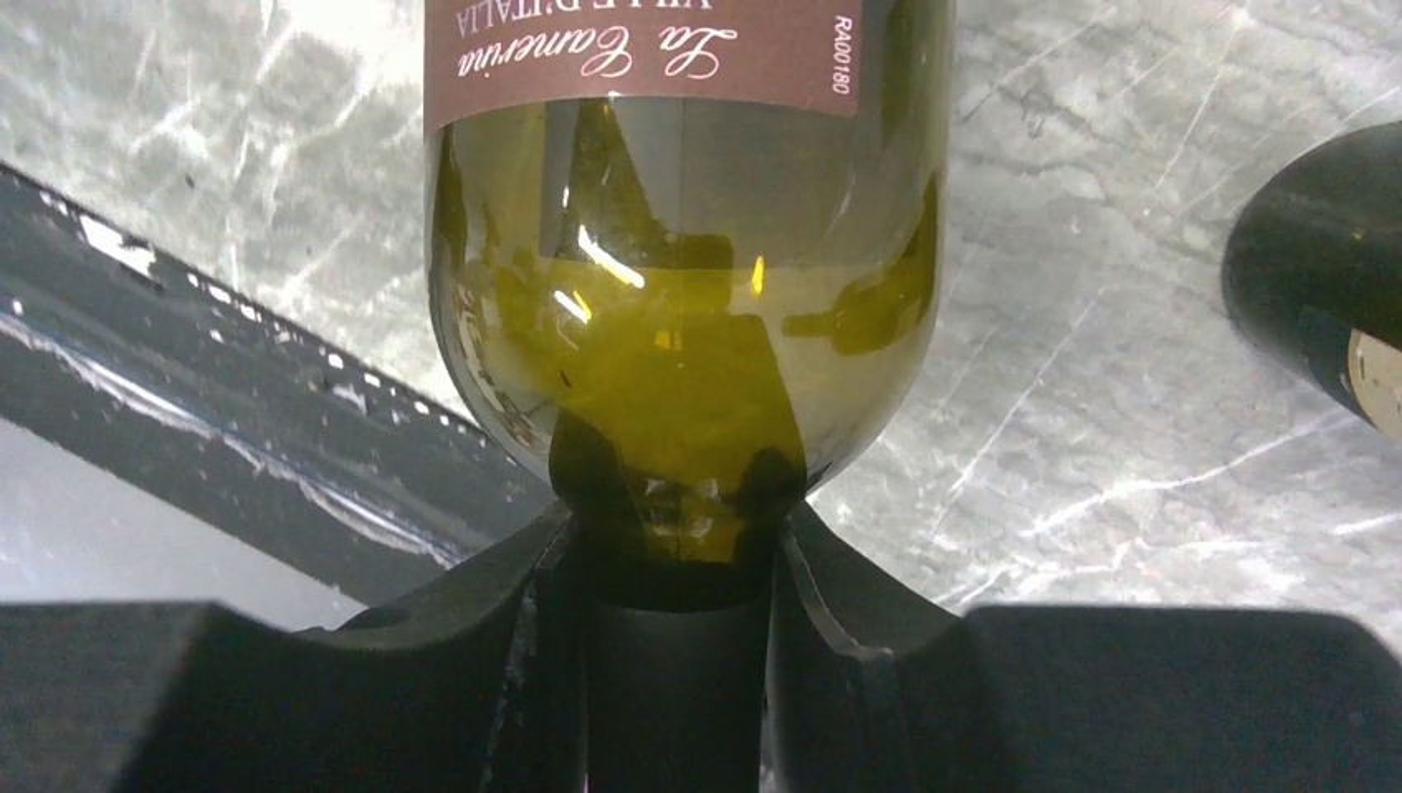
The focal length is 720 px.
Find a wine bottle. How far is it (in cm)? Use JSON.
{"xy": [688, 147], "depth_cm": 7.5}
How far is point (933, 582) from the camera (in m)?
0.287
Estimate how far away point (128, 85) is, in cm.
25.3
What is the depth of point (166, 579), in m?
0.351
